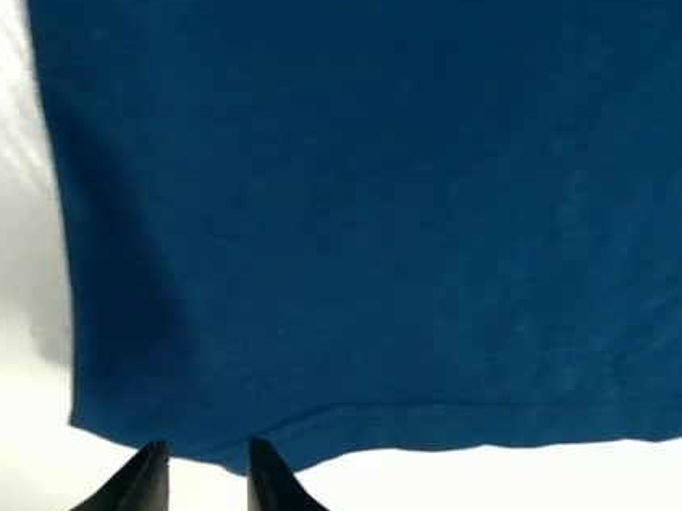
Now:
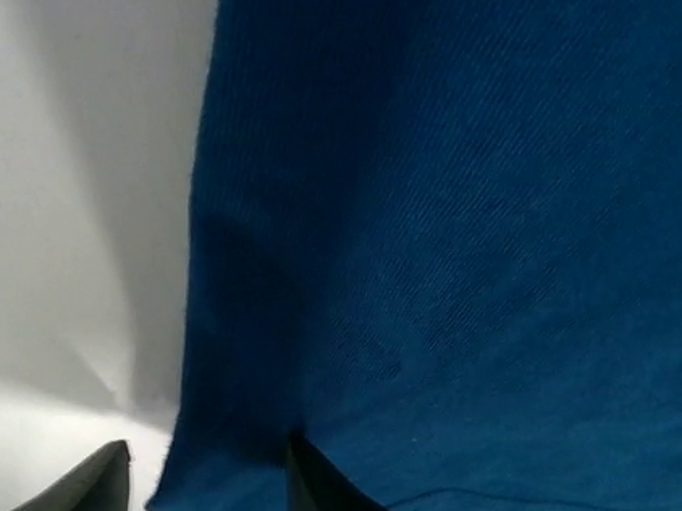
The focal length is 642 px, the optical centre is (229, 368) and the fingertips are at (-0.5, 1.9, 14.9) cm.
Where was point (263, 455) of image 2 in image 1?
[160, 364]
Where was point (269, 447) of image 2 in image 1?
[162, 351]
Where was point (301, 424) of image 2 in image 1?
[180, 316]
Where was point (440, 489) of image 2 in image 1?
[330, 403]
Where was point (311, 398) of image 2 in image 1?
[178, 285]
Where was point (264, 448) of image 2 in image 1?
[158, 353]
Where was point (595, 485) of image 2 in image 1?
[452, 369]
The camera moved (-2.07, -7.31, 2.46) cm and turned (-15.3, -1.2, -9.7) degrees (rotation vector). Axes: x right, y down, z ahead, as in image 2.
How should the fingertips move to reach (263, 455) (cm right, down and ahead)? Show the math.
Same point in image 1: (160, 364)
Lens distortion: small
Corrected for the turn = (160, 364) rotated by (15.3, 1.2, 9.7) degrees = (188, 178)
Disparity in y = 178 - 455 = -277 px
Pixels from centre = 178 - 368 = -190 px
Depth = (focal length * move down - pixels from centre * move ahead) / disparity = (642 * (-7.31) - (-190) * 2.46) / (-277) = (-4693.02 - (-467.4)) / (-277) = -4225.62 / (-277) = 15.3 cm
Right of the camera = (x - centre x) * depth / focal length = (263 - 229) * 15.3 / 642 = 0.8 cm
Down from the camera = (y - centre y) * depth / focal length = (455 - 368) * 15.3 / 642 = 2.1 cm
Offset = (right, down, depth) - fingertips = (0.8, 2.1, 15.3) - (-0.5, 1.9, 14.9) = (1.3, 0.2, 0.4) cm
Between the fingers? yes
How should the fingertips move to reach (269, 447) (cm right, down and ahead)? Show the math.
Same point in image 1: (162, 351)
Lens distortion: small
Corrected for the turn = (162, 351) rotated by (15.3, 1.2, 9.7) degrees = (192, 164)
Disparity in y = 164 - 447 = -283 px
Pixels from centre = 164 - 368 = -204 px
Depth = (focal length * move down - pixels from centre * move ahead) / disparity = (642 * (-7.31) - (-204) * 2.46) / (-283) = (-4693.02 - (-501.84)) / (-283) = -4191.18 / (-283) = 14.8 cm
Right of the camera = (x - centre x) * depth / focal length = (269 - 229) * 14.8 / 642 = 0.9 cm
Down from the camera = (y - centre y) * depth / focal length = (447 - 368) * 14.8 / 642 = 1.8 cm
Offset = (right, down, depth) - fingertips = (0.9, 1.8, 14.8) - (-0.5, 1.9, 14.9) = (1.4, -0.1, -0.1) cm
Between the fingers? yes
